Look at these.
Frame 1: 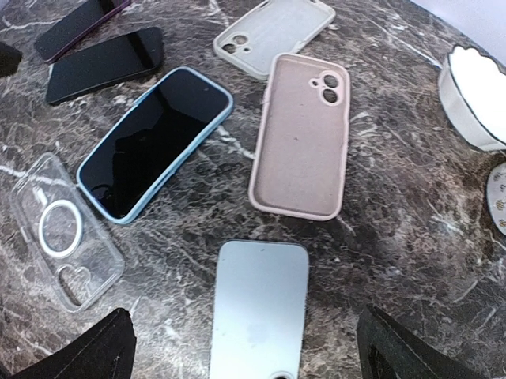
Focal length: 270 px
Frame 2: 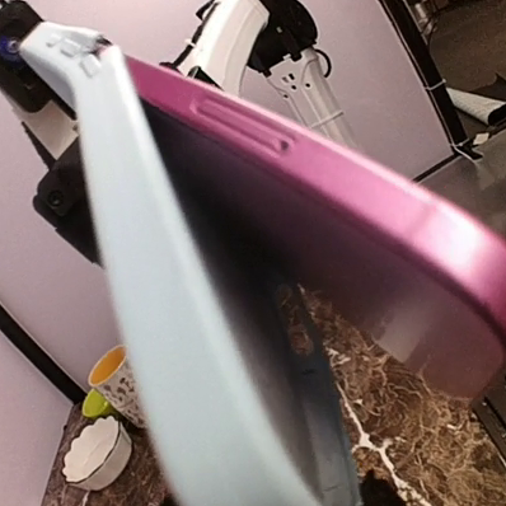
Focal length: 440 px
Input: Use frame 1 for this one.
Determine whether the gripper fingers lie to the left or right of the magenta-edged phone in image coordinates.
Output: Right.
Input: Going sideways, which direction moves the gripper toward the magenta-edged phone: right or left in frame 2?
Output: Right.
